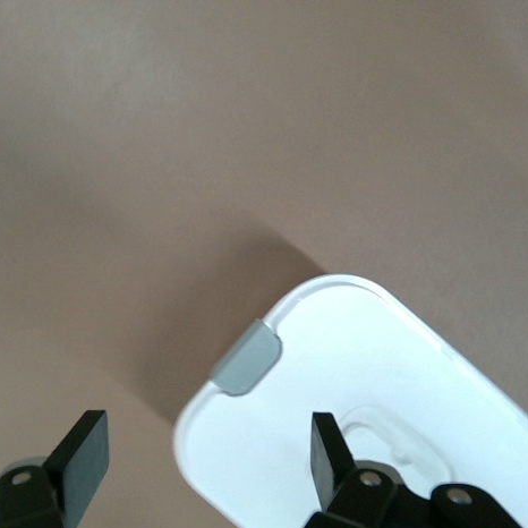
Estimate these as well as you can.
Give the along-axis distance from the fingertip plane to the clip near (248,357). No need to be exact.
About 19 centimeters
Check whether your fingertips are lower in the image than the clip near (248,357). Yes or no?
Yes
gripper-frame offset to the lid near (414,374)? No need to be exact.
16 centimeters right; 4 centimeters down; 20 centimeters forward
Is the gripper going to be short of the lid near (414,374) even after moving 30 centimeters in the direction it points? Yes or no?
No
